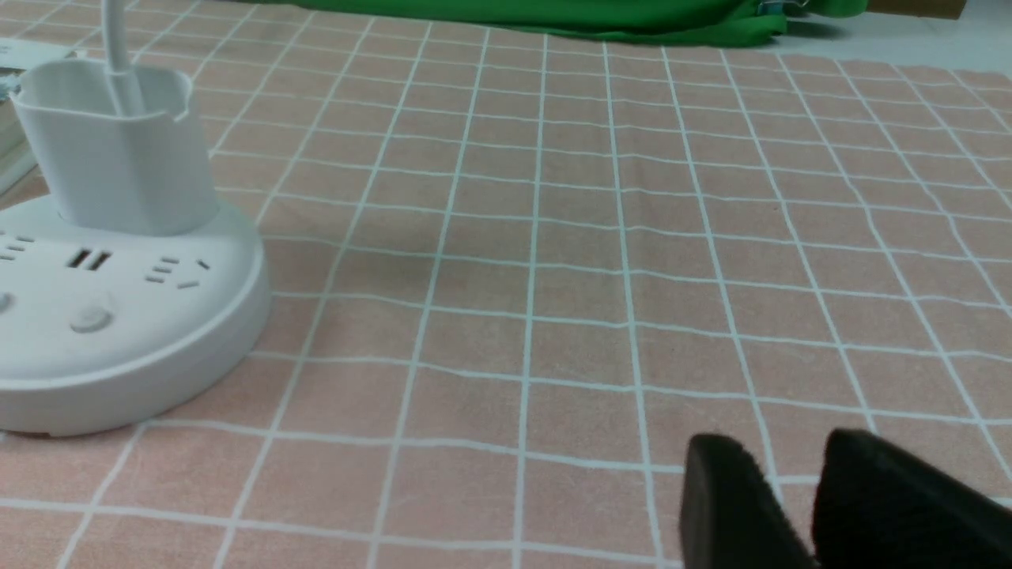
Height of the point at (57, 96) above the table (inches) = 3
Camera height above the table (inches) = 9
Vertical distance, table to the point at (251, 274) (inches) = 1
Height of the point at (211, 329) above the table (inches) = 1
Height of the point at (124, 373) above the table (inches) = 1
